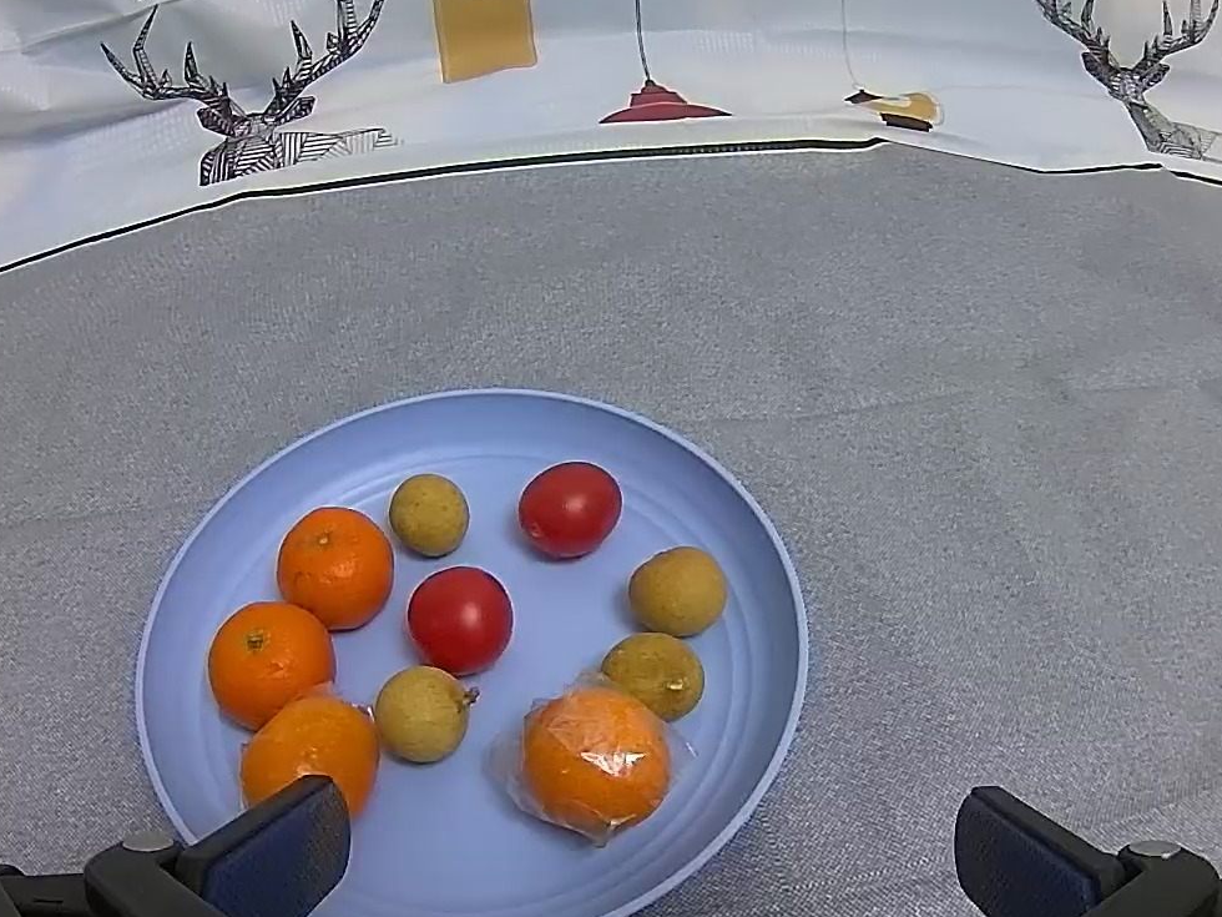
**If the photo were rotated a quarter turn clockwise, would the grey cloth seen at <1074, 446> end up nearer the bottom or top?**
Bottom.

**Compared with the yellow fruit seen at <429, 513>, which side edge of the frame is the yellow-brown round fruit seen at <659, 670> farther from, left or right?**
Left.

